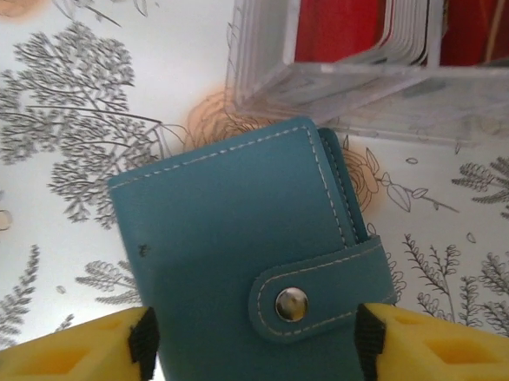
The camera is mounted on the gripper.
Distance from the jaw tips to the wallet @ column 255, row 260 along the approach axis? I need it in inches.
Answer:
0.5 inches along the approach axis.
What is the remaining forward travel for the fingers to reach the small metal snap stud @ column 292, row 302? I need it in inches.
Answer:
Roughly 0.2 inches ahead of the tips.
